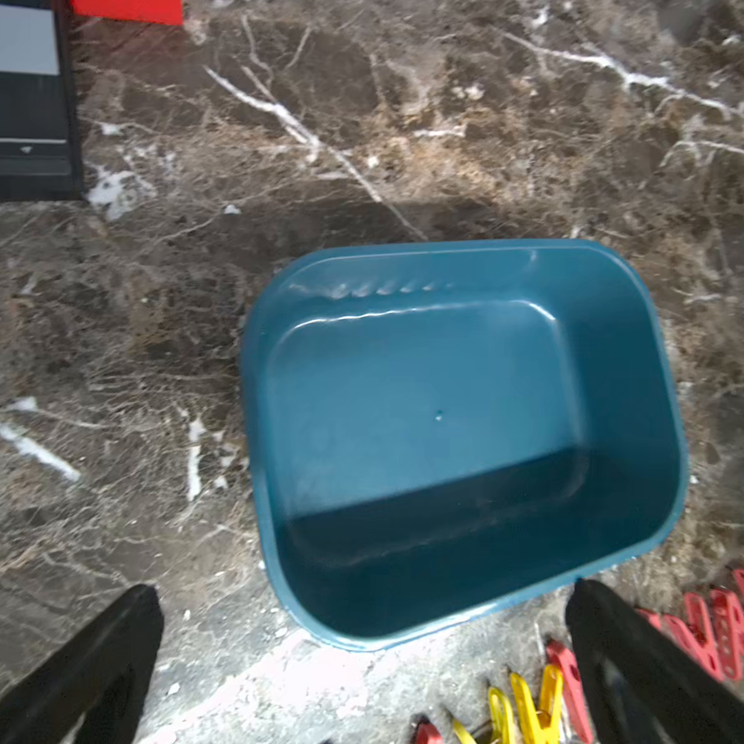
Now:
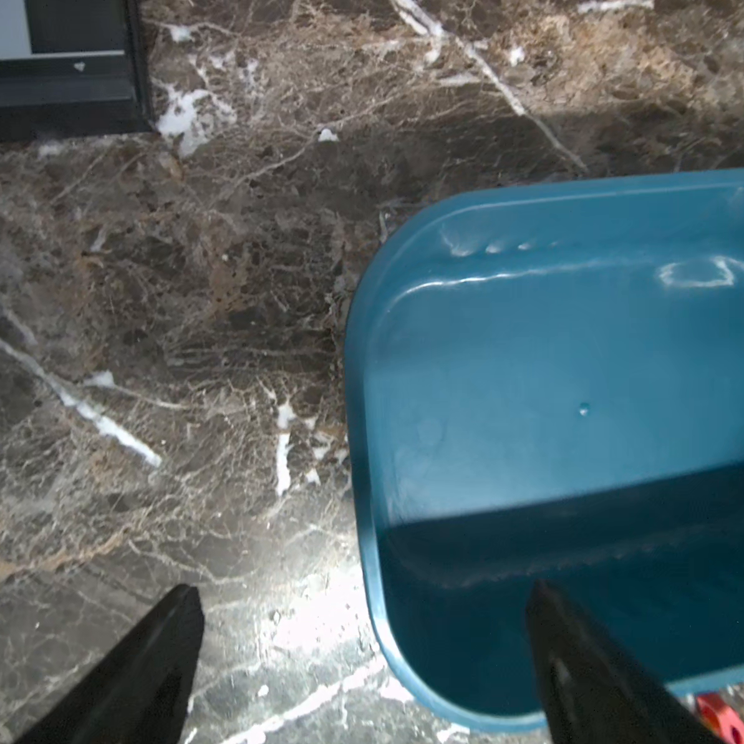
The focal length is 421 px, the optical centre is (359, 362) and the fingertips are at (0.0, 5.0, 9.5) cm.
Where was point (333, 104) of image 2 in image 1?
[236, 187]
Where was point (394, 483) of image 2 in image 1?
[291, 483]
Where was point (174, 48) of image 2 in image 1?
[104, 140]
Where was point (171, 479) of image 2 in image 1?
[88, 492]
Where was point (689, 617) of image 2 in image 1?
[519, 560]
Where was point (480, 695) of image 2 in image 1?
[374, 625]
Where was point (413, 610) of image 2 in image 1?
[313, 587]
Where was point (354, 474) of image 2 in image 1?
[256, 476]
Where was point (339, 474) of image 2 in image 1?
[244, 479]
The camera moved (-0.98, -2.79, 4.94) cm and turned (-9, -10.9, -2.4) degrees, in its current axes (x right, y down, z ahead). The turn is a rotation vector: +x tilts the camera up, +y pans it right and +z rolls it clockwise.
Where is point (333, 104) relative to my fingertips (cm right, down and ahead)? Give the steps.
Same point in image 1: (236, 187)
Lens distortion: small, but non-square pixels can throw off triangulation
Depth by eye ≈ 19.3 cm
Right of the camera ≈ -1.2 cm
Down from the camera ≈ -11.1 cm
From the fingertips = (right, down, depth) - fingertips = (-1.2, -11.1, 19.3) - (0.0, 5.0, 9.5) = (-1.2, -16.1, 9.8) cm
Between the fingers? no
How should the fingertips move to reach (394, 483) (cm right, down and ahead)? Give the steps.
Same point in image 1: (291, 483)
Lens distortion: small
With the camera's turn undone = (291, 483) rotated by (9, 10.9, 2.4) degrees = (369, 412)
Shift in y = 412 - 483 = -71 px
Pixels from centre = 412 - 362 = 50 px
Depth = (focal length × move down - pixels from centre × move ahead) / shift = (421 × (-2.79) - 50 × 4.94) / (-71) = (-1174.59 - 247) / (-71) = -1421.59 / (-71) = 20.0 cm
Right of the camera ≈ 1.7 cm
Down from the camera ≈ 5.4 cm
From the fingertips = (right, down, depth) - fingertips = (1.7, 5.4, 20.0) - (0.0, 5.0, 9.5) = (1.7, 0.4, 10.5) cm
Between the fingers? no
